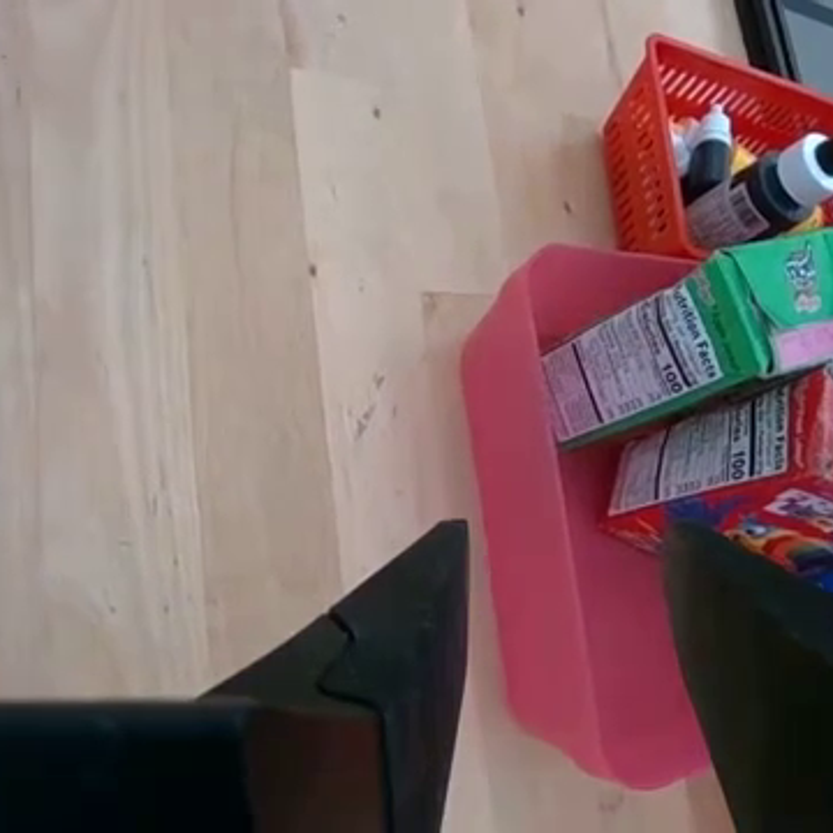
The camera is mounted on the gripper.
Prompt: Check the distance from my fingertips to the pink tray at [533, 533]. Measure in inches. Leave out the unit.
Response: 6.0

